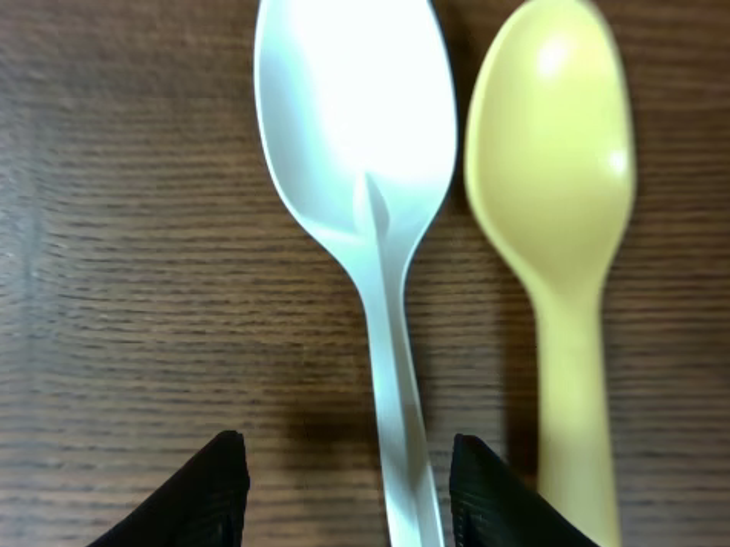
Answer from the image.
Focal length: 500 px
Work out how far left or right the yellow handle at (x=575, y=443) is from the claw.
=> right: 45 mm
Compute the distance along the gripper's forward axis from the finger tips to the white plastic utensil at (x=355, y=92).
=> around 25 mm
The white plastic utensil at (x=355, y=92) — how much sideways and how much up or down to line up?
=> right: 1 mm, up: 64 mm
